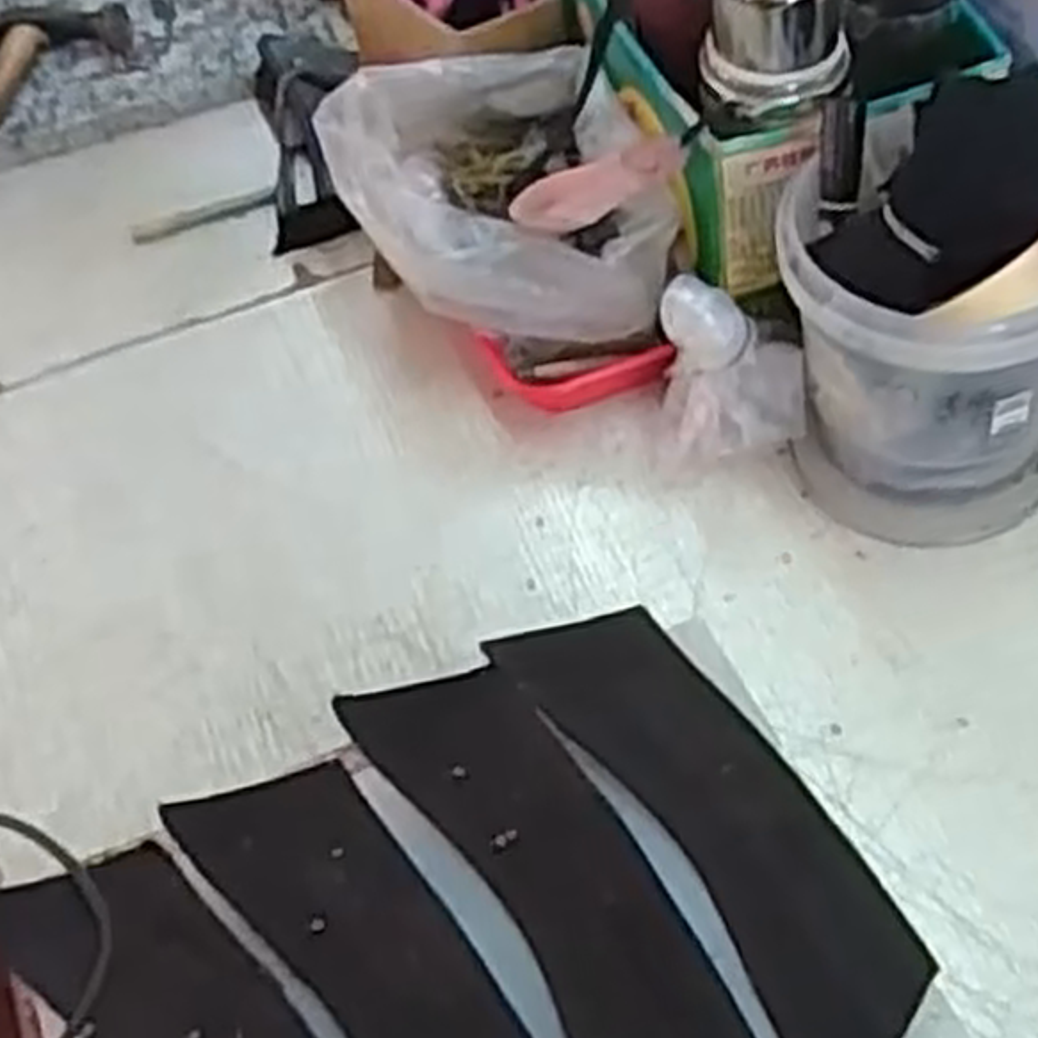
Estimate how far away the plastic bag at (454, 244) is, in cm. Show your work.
Edge pixels: (339, 197), (673, 197)
Actual size: about 18.3 cm
Size in the image = 673 - 339 = 334 px
Focal length: about 1400 px
Distance from the camera = focal length * actual size / size in the image = 1400 * 18.3 / 334 = 76.7 cm
